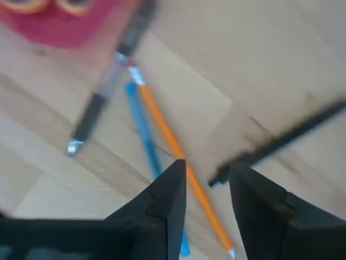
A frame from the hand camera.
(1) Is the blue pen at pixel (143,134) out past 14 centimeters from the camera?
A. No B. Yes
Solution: B.
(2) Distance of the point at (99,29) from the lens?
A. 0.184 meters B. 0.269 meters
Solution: A.
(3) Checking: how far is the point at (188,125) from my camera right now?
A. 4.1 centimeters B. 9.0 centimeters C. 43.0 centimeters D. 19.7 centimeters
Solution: D.
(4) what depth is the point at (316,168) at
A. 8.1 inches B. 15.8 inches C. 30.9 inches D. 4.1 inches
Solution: A.
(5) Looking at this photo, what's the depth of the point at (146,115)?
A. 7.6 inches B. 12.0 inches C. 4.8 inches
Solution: A.
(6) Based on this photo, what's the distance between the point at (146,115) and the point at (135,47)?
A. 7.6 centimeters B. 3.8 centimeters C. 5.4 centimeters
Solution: C.
